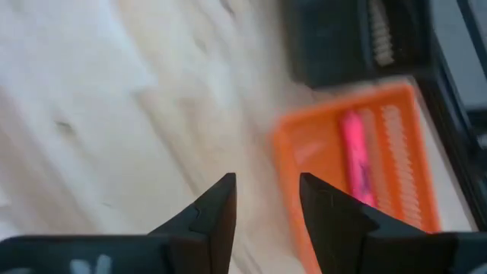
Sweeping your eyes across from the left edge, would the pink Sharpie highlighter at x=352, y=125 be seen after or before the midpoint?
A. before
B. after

B

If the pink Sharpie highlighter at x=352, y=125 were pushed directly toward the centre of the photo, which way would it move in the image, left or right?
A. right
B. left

B

